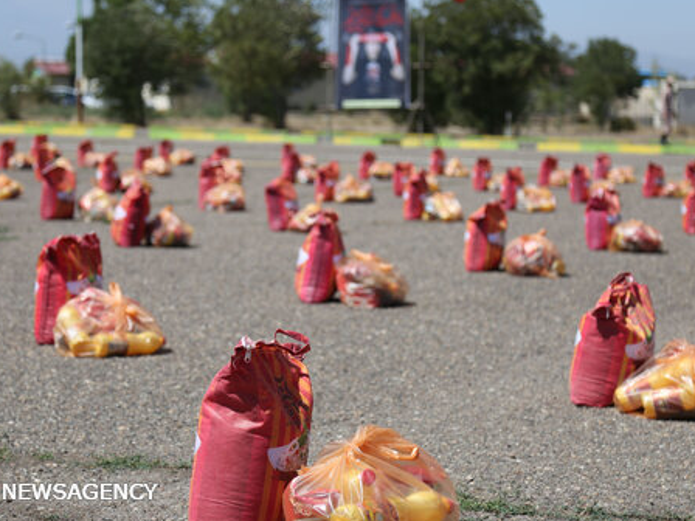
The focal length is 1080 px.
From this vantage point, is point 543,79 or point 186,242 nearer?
point 186,242

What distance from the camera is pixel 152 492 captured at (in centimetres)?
502

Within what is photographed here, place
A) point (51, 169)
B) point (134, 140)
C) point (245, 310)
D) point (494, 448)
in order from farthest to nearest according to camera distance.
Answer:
point (134, 140) > point (51, 169) > point (245, 310) > point (494, 448)

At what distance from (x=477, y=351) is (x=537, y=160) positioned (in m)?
21.6

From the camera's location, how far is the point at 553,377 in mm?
7252

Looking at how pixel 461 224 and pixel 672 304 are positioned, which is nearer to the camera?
pixel 672 304

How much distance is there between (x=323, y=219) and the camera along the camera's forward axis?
9527mm

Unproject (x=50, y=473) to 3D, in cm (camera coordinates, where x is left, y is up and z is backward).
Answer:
(144, -103, -524)

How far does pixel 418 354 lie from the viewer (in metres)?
7.89

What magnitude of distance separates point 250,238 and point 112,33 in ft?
131

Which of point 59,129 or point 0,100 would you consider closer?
point 59,129

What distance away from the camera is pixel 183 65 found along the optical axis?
218 ft

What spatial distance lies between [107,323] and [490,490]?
138 inches

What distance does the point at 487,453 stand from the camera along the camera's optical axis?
222 inches

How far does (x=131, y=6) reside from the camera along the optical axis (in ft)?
214

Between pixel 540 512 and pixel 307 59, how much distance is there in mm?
56221

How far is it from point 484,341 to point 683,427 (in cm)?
240

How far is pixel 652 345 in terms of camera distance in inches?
263

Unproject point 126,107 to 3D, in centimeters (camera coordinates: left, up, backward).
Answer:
(1061, 734, -5176)

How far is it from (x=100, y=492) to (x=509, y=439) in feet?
7.23

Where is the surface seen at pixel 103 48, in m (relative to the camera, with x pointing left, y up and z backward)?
(11.57, 10.03, -51.00)

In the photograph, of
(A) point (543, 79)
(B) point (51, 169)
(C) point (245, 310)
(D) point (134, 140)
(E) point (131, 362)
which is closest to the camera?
(E) point (131, 362)

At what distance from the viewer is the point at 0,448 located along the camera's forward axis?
559 cm
